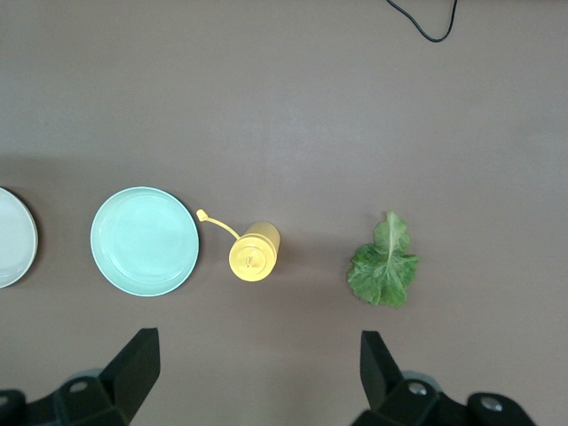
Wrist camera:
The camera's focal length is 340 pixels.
<question>In this picture, the yellow squeeze bottle near (253, 253) is left of the gripper or right?</question>
<answer>left</answer>
<question>If the hand keeps moving straight where it points, how far until the fingertips are level with the yellow squeeze bottle near (253, 253), in inches?</question>
<answer>11.2</answer>
